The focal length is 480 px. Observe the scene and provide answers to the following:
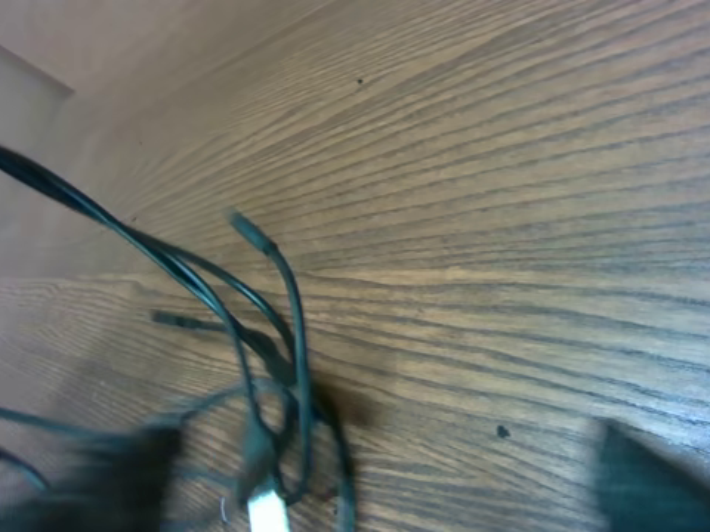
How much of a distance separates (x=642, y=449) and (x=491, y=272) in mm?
101

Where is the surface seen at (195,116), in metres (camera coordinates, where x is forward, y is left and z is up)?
(0.450, 0.144, 0.137)

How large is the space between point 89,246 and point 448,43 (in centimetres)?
42.2

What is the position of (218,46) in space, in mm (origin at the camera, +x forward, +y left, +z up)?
(485, 134, 218)

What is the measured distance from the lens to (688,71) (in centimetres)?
15.1

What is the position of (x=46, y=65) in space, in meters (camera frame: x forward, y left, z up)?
(0.886, 0.542, 0.354)

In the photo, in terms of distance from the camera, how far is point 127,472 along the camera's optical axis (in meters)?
0.081

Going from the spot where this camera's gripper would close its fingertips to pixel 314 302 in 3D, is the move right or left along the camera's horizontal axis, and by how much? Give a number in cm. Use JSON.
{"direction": "left", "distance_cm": 2.7}

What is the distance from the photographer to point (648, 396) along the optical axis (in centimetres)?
12.5

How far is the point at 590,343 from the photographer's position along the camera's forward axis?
0.463ft

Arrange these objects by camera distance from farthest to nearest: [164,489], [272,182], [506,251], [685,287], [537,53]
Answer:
[272,182]
[537,53]
[506,251]
[685,287]
[164,489]

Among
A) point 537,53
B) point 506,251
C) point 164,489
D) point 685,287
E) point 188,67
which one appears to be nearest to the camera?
point 164,489

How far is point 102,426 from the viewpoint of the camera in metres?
0.336

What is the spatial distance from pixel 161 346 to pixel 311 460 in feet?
0.540

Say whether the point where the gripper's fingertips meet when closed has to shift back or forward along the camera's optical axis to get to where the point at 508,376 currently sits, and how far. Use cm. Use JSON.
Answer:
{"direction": "forward", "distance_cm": 6.1}

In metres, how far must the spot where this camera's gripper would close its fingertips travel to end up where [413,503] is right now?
0.082

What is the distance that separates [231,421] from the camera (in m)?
0.244

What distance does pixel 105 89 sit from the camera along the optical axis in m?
0.765

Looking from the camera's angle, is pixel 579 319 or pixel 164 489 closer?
pixel 164 489

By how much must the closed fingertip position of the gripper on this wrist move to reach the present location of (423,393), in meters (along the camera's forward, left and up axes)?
(0.080, -0.018, -0.013)

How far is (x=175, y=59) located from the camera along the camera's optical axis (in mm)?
571

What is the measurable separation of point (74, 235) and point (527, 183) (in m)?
0.535

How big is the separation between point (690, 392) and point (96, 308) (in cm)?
43.4

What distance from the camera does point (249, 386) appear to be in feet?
0.804

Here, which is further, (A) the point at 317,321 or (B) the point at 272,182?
(B) the point at 272,182

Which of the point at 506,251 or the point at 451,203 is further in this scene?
the point at 451,203

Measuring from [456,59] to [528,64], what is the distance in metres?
0.044
